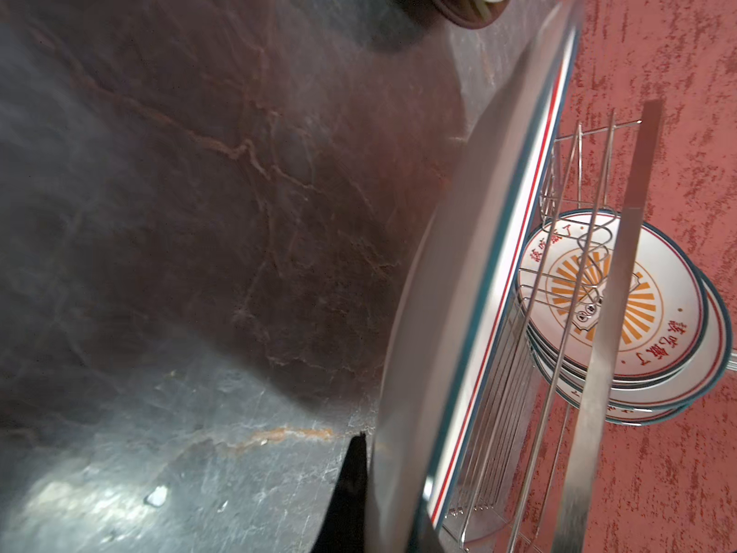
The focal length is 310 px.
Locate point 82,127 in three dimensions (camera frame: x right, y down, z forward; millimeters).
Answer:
(-67, -33, 74)

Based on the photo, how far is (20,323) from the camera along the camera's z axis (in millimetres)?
72

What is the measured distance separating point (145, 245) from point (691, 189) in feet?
2.306

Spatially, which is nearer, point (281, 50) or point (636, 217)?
point (281, 50)

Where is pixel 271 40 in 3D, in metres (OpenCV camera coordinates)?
(-0.033, -0.075, 0.106)

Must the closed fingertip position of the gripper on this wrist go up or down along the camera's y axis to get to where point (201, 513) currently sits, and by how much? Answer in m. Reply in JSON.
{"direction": "down", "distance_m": 0.030}

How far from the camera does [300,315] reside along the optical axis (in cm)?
13.6

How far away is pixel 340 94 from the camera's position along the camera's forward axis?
132mm

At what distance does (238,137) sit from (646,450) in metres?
0.957

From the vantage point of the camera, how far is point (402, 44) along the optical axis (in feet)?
0.519

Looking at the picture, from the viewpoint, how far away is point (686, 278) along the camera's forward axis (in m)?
0.314

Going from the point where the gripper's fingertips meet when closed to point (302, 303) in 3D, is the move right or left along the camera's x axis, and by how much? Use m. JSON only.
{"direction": "left", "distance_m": 0.030}

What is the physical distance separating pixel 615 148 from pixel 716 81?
0.125 m

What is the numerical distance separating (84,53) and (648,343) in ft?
1.415

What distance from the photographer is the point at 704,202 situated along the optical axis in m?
0.482

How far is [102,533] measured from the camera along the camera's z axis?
9.2 centimetres

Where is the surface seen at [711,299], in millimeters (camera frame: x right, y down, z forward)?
(375, 24, 330)

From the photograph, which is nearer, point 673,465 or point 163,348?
point 163,348

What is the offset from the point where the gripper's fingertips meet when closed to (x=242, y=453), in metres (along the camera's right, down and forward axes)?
(-0.051, 0.015, 0.030)

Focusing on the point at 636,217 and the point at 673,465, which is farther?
the point at 673,465

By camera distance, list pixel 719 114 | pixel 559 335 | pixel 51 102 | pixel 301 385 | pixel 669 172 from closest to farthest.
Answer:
1. pixel 51 102
2. pixel 301 385
3. pixel 559 335
4. pixel 719 114
5. pixel 669 172

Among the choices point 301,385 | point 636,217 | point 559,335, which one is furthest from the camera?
point 559,335

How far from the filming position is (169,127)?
88 millimetres

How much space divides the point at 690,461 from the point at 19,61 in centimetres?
101.9

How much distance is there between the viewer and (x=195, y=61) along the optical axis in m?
0.090

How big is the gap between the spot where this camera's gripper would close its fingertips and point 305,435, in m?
0.068

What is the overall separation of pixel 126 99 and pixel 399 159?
0.404 ft
